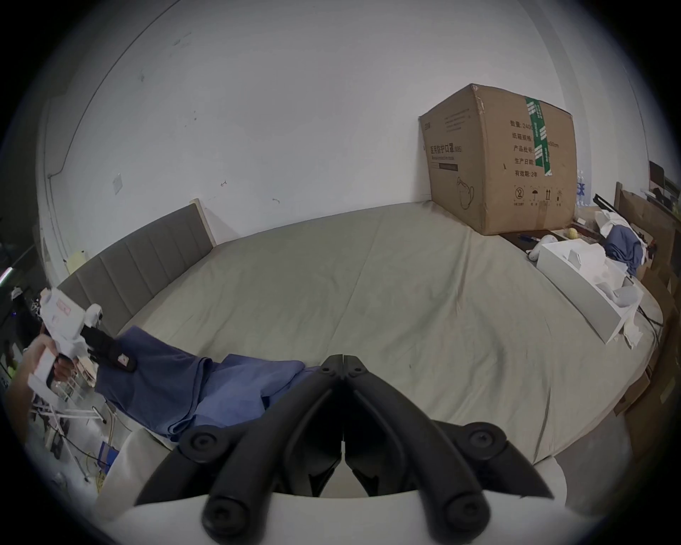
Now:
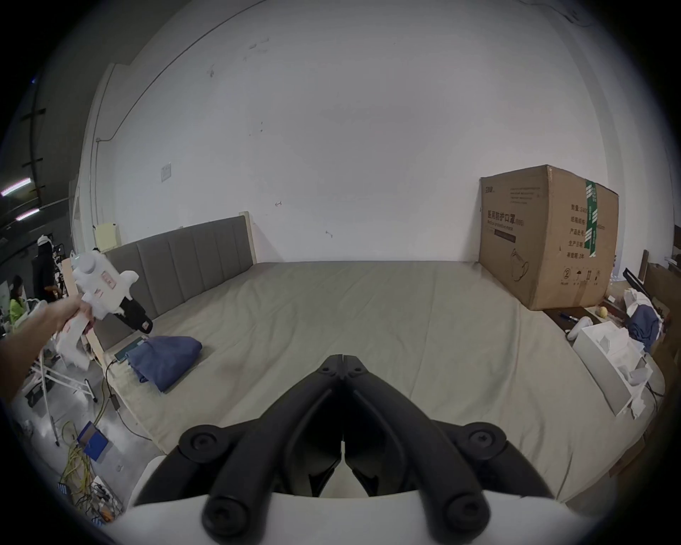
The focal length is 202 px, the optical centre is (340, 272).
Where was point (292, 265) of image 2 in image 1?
[247, 238]
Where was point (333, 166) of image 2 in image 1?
[267, 135]
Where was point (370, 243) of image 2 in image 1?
[317, 201]
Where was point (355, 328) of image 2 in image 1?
[292, 277]
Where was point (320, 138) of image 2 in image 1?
[251, 111]
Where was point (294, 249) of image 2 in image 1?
[247, 223]
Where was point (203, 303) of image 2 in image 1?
[168, 293]
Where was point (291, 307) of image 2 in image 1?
[239, 274]
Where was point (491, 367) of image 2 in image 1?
[430, 292]
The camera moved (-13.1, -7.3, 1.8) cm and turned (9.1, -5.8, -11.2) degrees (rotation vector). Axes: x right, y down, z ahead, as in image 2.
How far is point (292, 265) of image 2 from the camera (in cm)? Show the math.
In image 1: (247, 238)
Lens distortion: too large to triangulate
Depth ≈ 125.0 cm
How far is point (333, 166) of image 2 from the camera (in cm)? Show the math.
In image 1: (267, 135)
Lens distortion: too large to triangulate
Depth ≈ 109.3 cm
